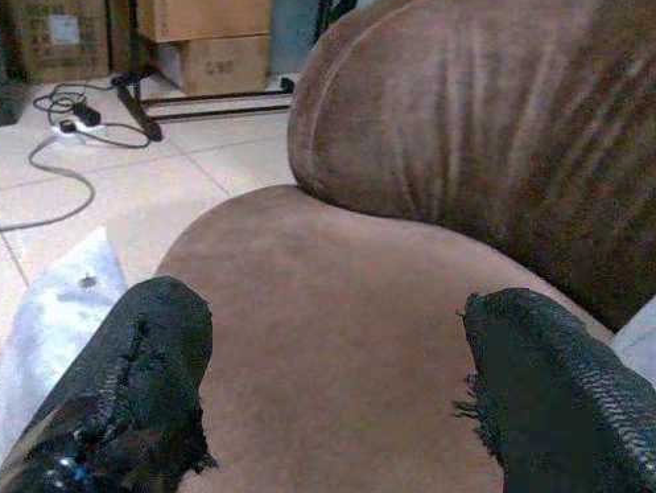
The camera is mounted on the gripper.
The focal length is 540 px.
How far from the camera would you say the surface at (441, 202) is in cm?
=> Roughly 74.3cm.
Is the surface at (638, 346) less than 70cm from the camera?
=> Yes.
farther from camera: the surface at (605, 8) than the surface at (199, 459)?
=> Yes.
